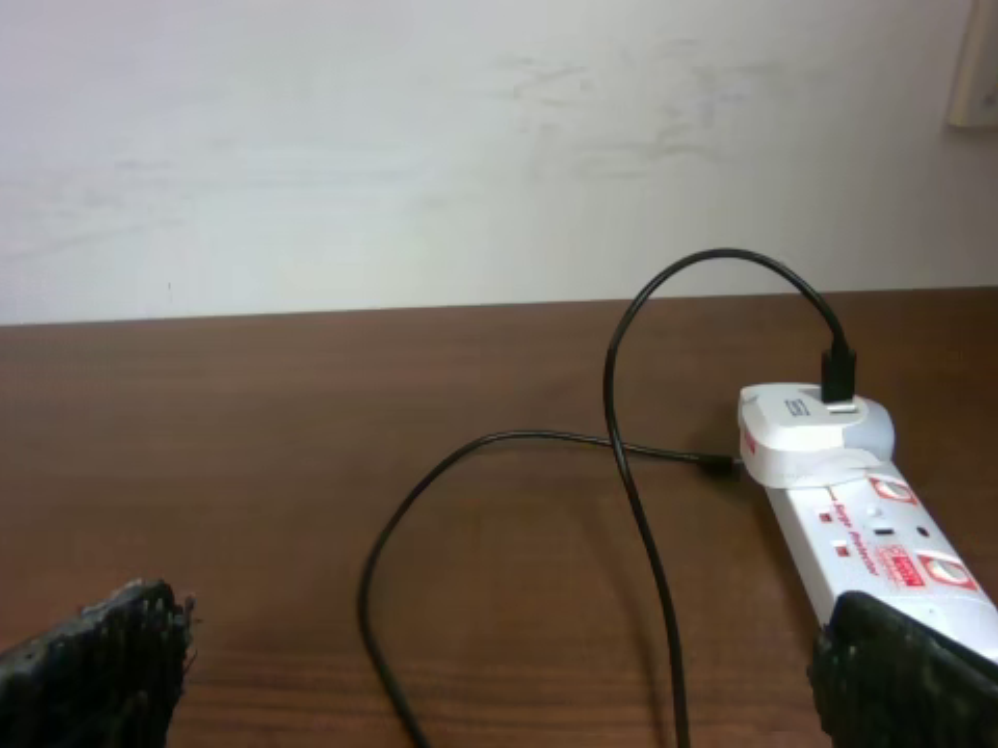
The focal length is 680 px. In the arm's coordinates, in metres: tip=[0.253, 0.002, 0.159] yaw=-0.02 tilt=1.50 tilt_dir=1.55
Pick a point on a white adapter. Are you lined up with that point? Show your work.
White adapter: pixel (868, 541)
Where the gripper would land if lowered straight down: below the picture
Gap right in the picture ≈ 0.151 m
Gap up in the picture ≈ 0.163 m
Picture right, in the arm's axes = (cos(yaw), sin(yaw)) = (cos(-0.02), sin(-0.02)) = (1.000, -0.020)
Picture up, in the arm's axes = (-sin(yaw), cos(yaw)) = (0.020, 1.000)
Move = gap right · picture right + gap up · picture up = 0.151 · (1.000, -0.020) + 0.163 · (0.020, 1.000) = (0.154, 0.160) m
New position = tip + move = (0.253, 0.002) + (0.154, 0.160) = (0.407, 0.162) m
Length of the move = √(0.154² + 0.160²) = 0.222 m
Lined up (within 0.02 m)? 0.222 ≥ 0.02, so no
